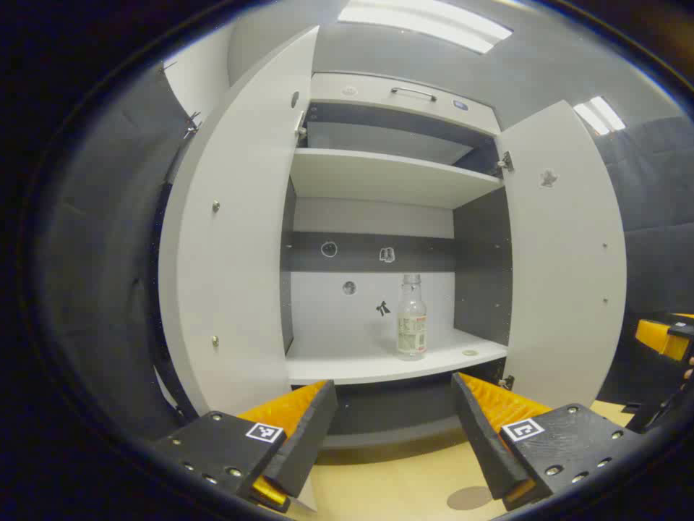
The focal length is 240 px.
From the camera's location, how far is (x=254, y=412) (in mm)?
95

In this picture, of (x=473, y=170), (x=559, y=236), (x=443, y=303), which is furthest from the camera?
(x=443, y=303)

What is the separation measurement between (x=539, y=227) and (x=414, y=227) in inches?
15.05

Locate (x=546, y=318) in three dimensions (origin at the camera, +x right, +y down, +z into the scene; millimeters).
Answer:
(370, 125, 303)

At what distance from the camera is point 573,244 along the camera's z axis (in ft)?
0.818

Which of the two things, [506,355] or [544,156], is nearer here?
[544,156]

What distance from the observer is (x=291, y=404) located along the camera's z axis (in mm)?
111

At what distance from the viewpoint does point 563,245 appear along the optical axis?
0.895 ft

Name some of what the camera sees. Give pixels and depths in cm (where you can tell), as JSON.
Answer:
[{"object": "cabinet", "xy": [394, 174], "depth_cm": 46.3}, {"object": "round coaster", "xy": [470, 497]}, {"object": "clear bottle", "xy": [412, 318]}, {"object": "wooden tabletop", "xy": [394, 485]}]

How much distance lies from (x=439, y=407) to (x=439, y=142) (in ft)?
2.708

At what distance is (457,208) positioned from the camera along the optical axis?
660 mm

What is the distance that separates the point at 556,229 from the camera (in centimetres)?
28.9

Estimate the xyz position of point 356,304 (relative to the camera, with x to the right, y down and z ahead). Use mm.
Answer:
(25, 139, 638)

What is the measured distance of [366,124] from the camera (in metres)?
0.479

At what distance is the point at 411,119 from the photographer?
445 millimetres

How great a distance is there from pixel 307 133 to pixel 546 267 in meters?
0.660

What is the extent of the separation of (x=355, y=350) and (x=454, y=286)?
391 mm

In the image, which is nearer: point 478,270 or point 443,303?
point 478,270
